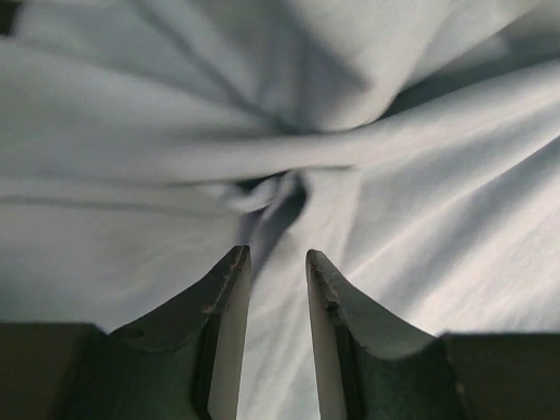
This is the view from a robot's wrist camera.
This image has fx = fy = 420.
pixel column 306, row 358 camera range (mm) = 211
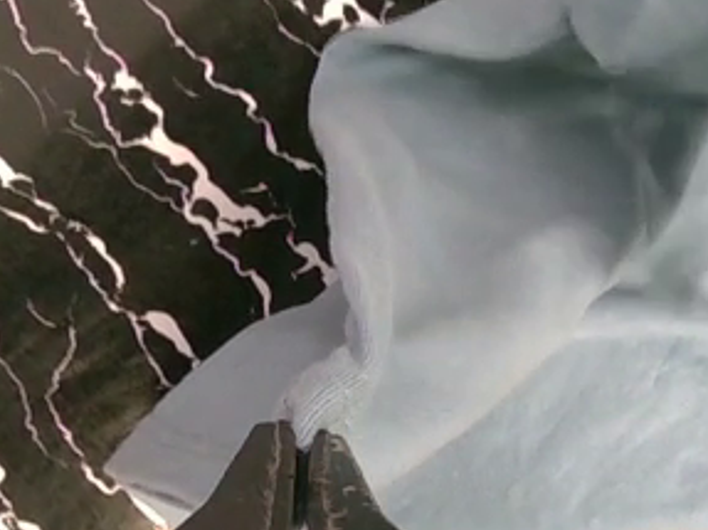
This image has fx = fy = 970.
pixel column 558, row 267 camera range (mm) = 381
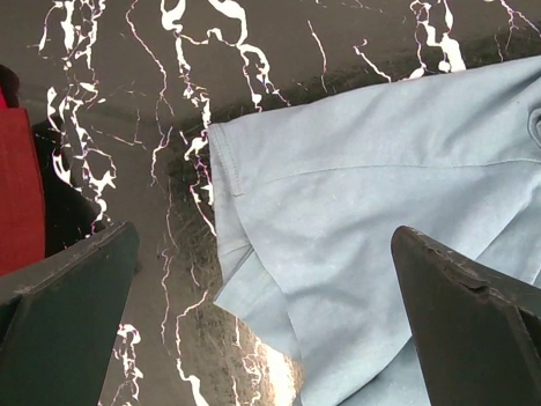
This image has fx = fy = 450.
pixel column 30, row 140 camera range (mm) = 344
